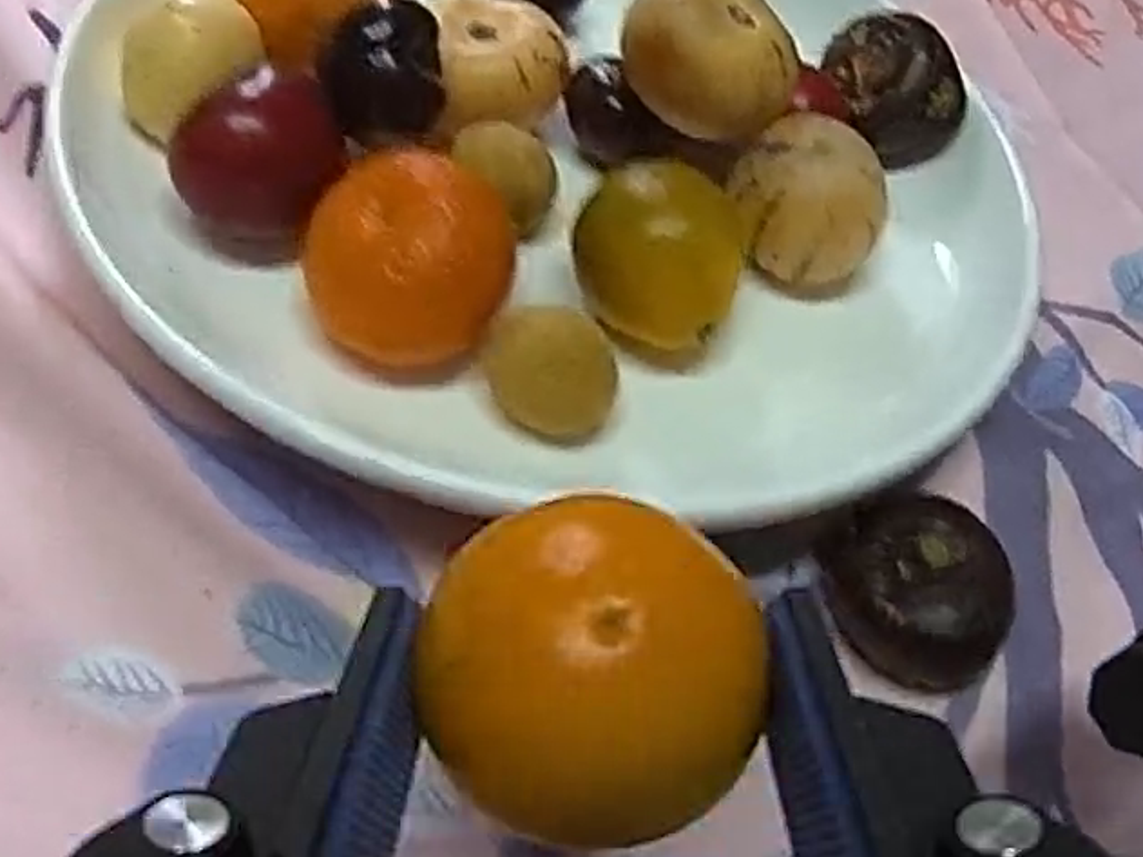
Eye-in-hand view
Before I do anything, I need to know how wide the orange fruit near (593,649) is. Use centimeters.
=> approx. 3.6 centimetres
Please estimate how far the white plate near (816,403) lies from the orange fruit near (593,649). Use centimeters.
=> approx. 16.3 centimetres
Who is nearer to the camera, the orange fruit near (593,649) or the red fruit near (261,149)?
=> the orange fruit
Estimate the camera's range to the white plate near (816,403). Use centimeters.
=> approx. 25.7 centimetres
